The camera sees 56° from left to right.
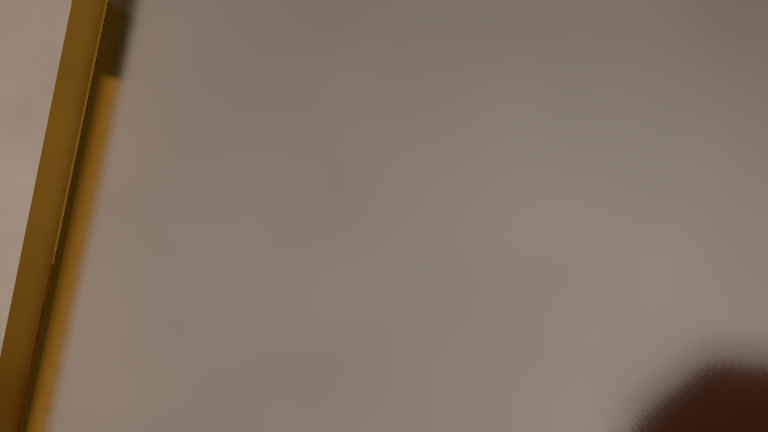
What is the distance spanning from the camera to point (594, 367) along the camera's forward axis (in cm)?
8.4

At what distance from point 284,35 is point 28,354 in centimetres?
106.4

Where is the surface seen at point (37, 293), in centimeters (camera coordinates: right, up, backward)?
(-52.4, -11.7, -110.3)

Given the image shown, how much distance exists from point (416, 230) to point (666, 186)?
5.4 centimetres

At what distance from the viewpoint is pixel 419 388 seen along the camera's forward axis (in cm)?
11.7

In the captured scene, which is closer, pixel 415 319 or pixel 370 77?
pixel 415 319

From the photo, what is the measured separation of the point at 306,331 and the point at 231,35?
160mm

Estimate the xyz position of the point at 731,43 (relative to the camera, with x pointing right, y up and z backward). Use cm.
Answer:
(3.6, 1.8, -7.5)

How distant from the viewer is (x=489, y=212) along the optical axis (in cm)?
10.9

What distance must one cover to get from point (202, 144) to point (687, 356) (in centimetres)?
25.0

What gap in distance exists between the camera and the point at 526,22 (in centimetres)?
10.9

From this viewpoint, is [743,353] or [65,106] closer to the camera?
[743,353]

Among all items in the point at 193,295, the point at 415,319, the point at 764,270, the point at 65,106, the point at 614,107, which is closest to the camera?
the point at 764,270

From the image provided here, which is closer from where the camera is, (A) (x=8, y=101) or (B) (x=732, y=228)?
(B) (x=732, y=228)

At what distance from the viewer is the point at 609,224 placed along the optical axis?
0.09 metres

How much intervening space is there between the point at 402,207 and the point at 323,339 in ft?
0.13

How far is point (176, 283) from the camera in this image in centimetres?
29.3

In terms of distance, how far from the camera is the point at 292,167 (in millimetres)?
192

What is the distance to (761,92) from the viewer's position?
0.234ft

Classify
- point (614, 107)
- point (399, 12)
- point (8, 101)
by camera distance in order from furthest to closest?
point (8, 101) → point (399, 12) → point (614, 107)

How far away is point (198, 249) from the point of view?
0.885 ft

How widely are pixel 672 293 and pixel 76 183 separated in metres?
0.95

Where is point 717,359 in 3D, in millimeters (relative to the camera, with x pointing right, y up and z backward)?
(32, -14, -70)
